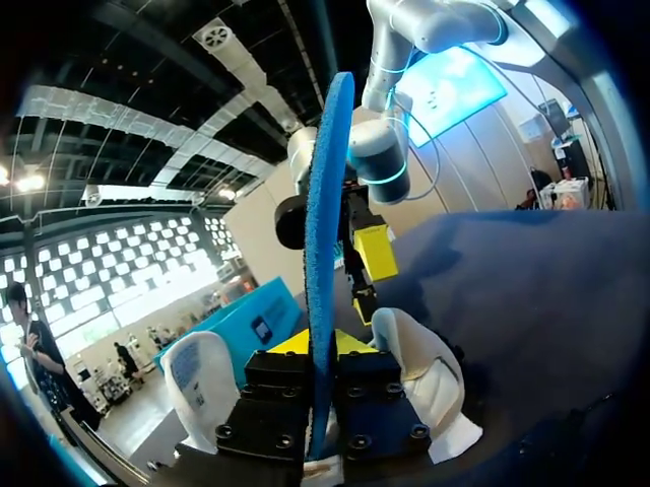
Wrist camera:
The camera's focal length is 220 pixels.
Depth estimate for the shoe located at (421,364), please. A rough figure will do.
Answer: 0.1 m
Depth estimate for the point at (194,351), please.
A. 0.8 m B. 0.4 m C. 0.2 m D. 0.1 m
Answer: D.
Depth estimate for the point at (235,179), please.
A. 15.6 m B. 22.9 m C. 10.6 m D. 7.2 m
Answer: D.
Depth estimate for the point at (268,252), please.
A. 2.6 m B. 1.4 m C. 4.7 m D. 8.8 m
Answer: A.
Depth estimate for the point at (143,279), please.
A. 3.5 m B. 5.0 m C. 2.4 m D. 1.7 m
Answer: B.
